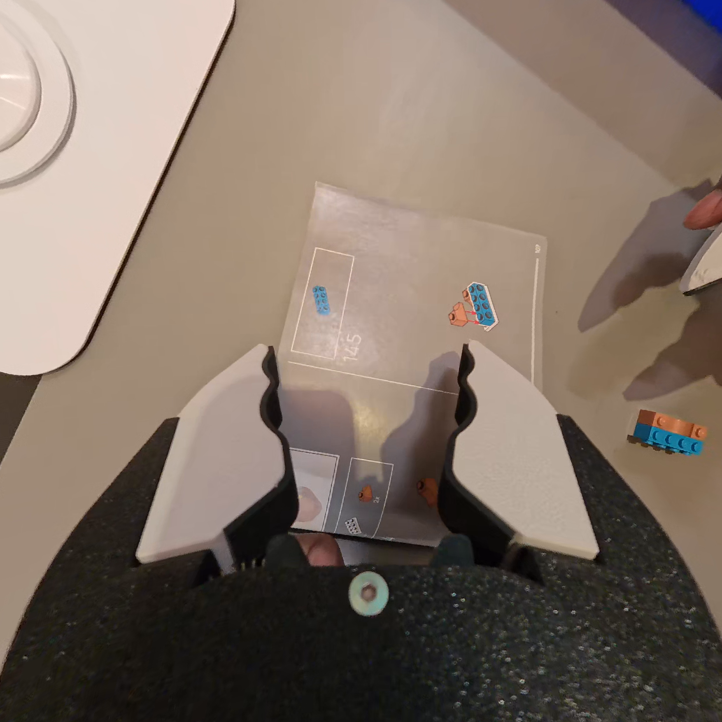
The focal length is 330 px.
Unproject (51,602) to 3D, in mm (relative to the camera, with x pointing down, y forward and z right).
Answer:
(38, 53, -49)

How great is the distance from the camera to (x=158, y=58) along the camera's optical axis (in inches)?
6.48

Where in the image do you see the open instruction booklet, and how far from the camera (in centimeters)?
[408,280], 17.2 centimeters

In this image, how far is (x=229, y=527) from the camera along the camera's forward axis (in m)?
0.063

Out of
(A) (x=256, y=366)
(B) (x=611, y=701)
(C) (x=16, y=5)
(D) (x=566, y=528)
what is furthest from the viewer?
(C) (x=16, y=5)

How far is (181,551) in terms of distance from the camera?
60mm

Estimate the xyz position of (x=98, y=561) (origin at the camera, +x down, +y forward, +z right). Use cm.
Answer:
(3.5, 5.8, -4.5)

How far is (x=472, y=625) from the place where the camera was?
0.045m

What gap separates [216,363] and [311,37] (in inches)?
6.78

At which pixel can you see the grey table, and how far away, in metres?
(361, 101), 0.174 metres

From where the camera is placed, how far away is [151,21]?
0.164 metres

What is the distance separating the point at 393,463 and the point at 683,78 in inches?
10.52

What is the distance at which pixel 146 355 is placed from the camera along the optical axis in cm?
17.0

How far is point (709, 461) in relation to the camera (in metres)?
0.188

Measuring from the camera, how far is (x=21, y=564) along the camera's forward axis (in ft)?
0.552

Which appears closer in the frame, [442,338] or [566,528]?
[566,528]

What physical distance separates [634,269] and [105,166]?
28.0cm

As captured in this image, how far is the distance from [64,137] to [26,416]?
133mm

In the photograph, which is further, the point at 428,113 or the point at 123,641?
the point at 428,113
